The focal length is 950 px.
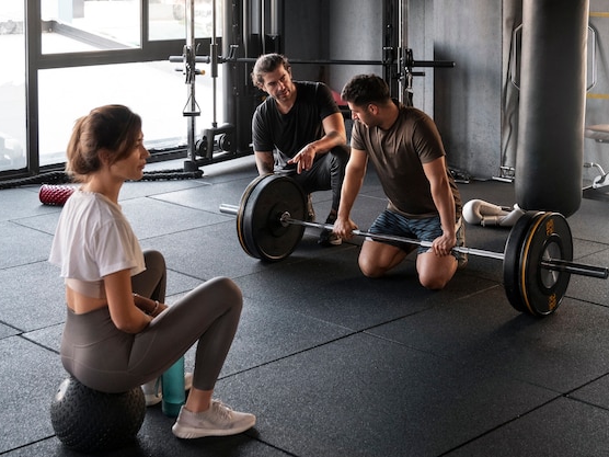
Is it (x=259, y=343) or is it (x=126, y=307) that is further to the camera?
(x=259, y=343)

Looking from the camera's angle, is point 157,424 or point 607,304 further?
point 607,304

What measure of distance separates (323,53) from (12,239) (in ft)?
9.95

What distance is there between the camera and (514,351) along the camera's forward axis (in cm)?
310

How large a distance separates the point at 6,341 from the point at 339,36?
416cm

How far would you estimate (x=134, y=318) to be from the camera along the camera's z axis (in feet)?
7.22

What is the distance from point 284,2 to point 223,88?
28.5 inches

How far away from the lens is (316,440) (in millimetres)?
2453

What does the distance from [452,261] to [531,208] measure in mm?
745

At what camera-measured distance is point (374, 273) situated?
3910 millimetres

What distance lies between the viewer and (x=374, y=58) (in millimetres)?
6544

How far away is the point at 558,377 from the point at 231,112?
13.9 feet

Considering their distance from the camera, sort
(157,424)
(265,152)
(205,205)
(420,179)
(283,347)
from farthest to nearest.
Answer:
(205,205), (265,152), (420,179), (283,347), (157,424)

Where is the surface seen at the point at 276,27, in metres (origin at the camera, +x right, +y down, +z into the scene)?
(-0.19, -1.37, 6.51)

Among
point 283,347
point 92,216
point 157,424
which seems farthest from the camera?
point 283,347

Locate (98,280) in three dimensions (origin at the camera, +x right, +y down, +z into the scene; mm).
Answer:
(-472, 118, 2181)

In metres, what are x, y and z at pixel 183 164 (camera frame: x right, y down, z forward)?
(-0.82, -0.43, 6.43)

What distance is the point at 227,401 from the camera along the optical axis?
2.70 meters

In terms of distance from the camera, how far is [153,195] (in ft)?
18.5

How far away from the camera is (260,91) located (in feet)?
21.8

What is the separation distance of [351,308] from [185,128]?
145 inches

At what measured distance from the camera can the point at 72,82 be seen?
6.17 metres
